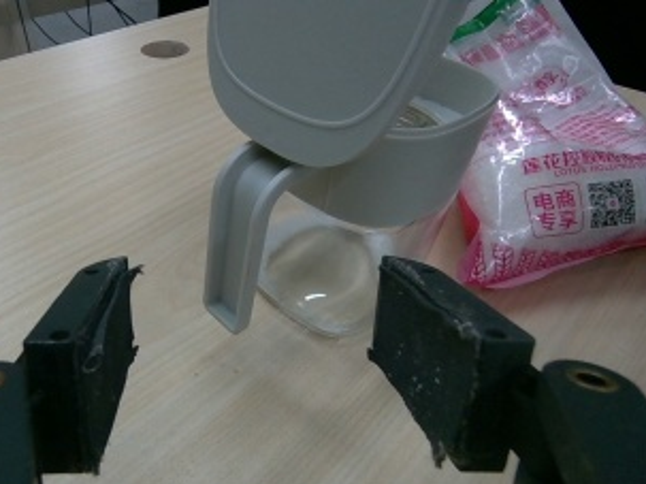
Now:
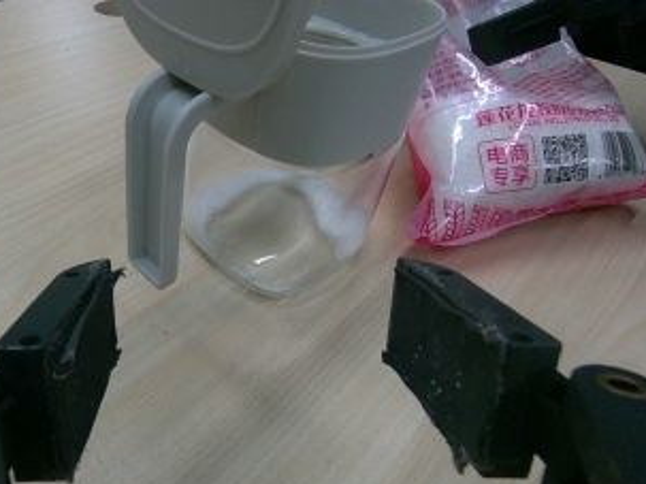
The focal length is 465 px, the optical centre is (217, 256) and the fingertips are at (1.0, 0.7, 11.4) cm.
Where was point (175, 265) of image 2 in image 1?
[250, 314]
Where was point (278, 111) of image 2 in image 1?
[351, 180]
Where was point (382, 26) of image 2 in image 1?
[451, 97]
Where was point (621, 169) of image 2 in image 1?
out of view
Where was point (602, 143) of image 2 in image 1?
out of view
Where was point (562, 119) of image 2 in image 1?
[607, 166]
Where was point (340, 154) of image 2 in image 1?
[402, 217]
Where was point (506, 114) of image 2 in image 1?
[551, 161]
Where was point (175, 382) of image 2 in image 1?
[249, 419]
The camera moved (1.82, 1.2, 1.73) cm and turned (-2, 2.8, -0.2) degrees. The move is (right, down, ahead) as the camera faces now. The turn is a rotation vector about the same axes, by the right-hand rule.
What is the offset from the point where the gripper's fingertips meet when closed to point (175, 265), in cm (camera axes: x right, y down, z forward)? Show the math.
Match in image 1: (250, 314)
Lens distortion: small
Corrected for the turn = (250, 314) rotated by (2, -2.8, 0.2) degrees = (227, 298)
Disparity in x = 227 - 175 = 52 px
Pixels from centre = 227 - 217 = 10 px
Depth = (focal length * move right - pixels from centre * move ahead) / disparity = (465 * 1.82 - 10 * 1.73) / 52 = (846.3 - 17.3) / 52 = 829 / 52 = 15.9 cm
Right of the camera = (x - centre x) * depth / focal length = (175 - 217) * 15.9 / 465 = -1.4 cm
Down from the camera = (y - centre y) * depth / focal length = (265 - 256) * 15.9 / 465 = 0.3 cm
Offset = (right, down, depth) - fingertips = (-1.4, 0.3, 15.9) - (1.0, 0.7, 11.4) = (-2.4, -0.4, 4.5) cm
Between the fingers? no
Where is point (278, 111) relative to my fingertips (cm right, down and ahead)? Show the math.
Match in image 1: (351, 180)
Lens distortion: small
Corrected for the turn = (351, 180) rotated by (2, -2.8, 0.2) degrees = (328, 165)
Disparity in y = 165 - 111 = 54 px
Pixels from centre = 165 - 256 = -91 px
Depth = (focal length * move down - pixels from centre * move ahead) / disparity = (465 * 1.2 - (-91) * 1.73) / 54 = (558 - (-157.43)) / 54 = 715.43 / 54 = 13.2 cm
Right of the camera = (x - centre x) * depth / focal length = (278 - 217) * 13.2 / 465 = 1.7 cm
Down from the camera = (y - centre y) * depth / focal length = (111 - 256) * 13.2 / 465 = -4.1 cm
Offset = (right, down, depth) - fingertips = (1.7, -4.1, 13.2) - (1.0, 0.7, 11.4) = (0.7, -4.8, 1.8) cm
Between the fingers? no
